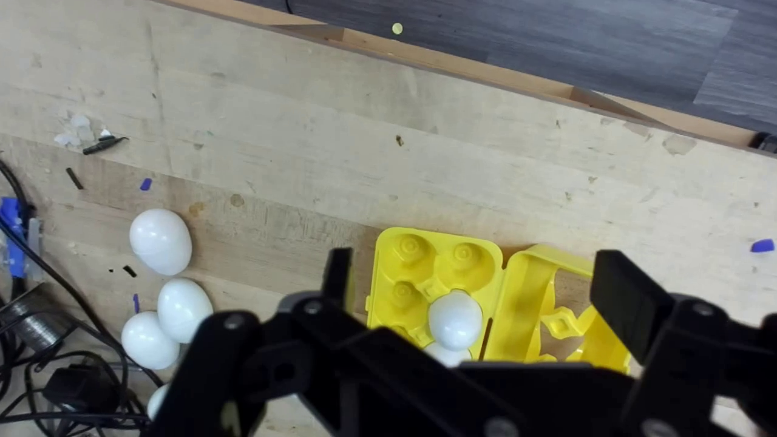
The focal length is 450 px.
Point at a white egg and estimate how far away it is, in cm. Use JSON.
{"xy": [160, 238], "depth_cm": 37.2}
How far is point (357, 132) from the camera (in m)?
0.355
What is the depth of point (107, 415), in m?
0.463
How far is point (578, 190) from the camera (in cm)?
35.5
